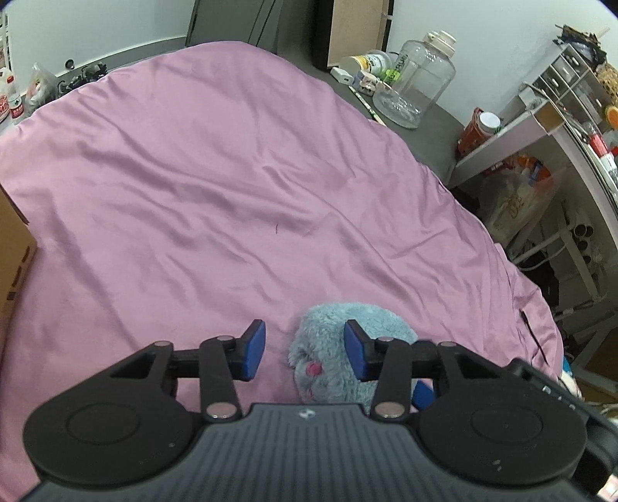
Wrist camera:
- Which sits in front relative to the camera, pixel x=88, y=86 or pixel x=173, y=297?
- Pixel x=173, y=297
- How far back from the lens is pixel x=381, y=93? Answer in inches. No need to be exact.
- 20 inches
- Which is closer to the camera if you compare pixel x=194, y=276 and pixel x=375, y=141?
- Pixel x=194, y=276
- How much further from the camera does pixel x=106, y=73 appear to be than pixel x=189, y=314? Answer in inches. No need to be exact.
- 20 inches
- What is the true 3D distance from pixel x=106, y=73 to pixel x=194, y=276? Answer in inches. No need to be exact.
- 43 inches
